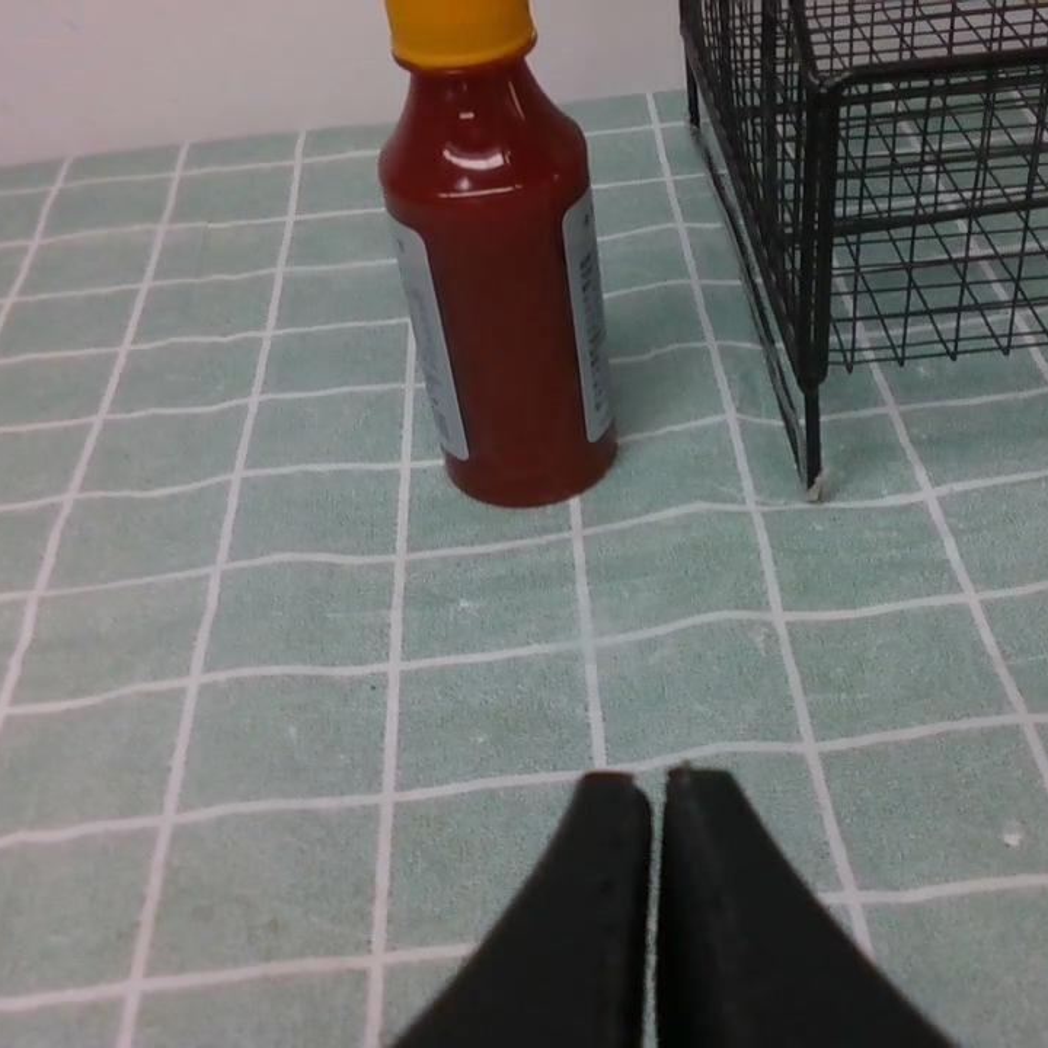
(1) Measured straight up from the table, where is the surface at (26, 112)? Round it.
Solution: 2 cm
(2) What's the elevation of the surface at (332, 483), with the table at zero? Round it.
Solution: 0 cm
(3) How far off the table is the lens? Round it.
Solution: 24 cm
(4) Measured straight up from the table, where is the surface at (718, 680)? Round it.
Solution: 0 cm
